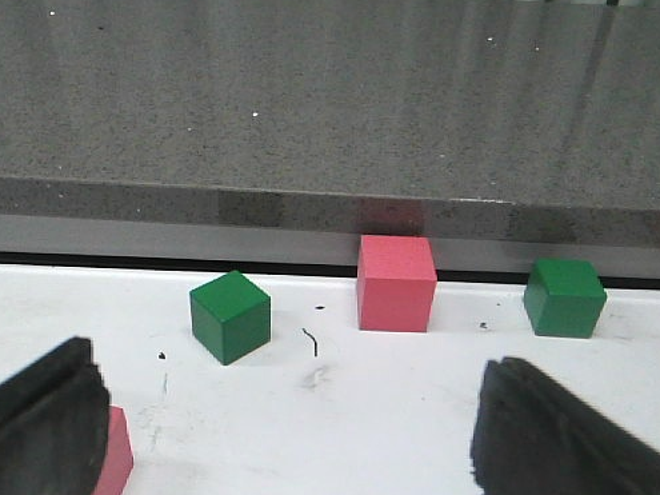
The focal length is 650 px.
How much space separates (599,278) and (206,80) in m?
0.468

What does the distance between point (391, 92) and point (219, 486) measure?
0.480 metres

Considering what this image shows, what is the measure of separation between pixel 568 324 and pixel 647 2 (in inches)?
31.32

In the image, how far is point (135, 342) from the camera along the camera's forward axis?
541mm

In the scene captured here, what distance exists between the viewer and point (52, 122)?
25.44 inches

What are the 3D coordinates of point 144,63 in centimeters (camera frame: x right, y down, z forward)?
(-22.2, -22.1, 77.9)

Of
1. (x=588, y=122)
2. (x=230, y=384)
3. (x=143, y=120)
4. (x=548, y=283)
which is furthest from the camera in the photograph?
(x=588, y=122)

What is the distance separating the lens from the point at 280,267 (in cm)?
62.4

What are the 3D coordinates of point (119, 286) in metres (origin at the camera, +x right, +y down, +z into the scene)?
(-0.194, 0.036, 0.596)

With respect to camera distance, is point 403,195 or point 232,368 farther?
point 403,195

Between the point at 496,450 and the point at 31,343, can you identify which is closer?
the point at 496,450

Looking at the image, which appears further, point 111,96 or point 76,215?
point 111,96

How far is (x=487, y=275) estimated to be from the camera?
62.6 cm

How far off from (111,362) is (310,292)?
0.604ft

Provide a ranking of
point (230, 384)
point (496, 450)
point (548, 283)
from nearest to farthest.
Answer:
point (496, 450), point (230, 384), point (548, 283)

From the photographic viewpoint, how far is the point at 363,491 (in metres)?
0.444

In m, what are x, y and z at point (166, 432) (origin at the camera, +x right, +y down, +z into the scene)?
(-0.118, 0.134, 0.470)

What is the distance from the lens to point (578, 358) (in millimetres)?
558

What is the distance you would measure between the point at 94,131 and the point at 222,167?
0.145 m

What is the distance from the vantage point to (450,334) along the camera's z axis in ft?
1.873

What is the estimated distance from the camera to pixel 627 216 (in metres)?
0.581

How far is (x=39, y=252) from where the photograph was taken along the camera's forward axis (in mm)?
613

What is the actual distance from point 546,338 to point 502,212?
0.114 m
